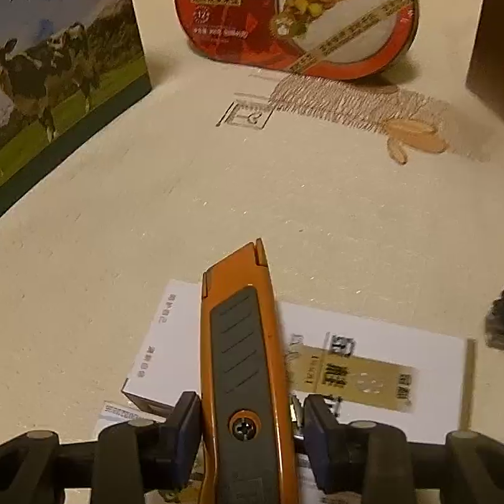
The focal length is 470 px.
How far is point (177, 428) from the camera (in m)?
0.120
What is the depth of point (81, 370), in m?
0.234
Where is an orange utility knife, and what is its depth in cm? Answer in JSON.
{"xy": [248, 486], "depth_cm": 12.8}
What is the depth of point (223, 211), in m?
0.285
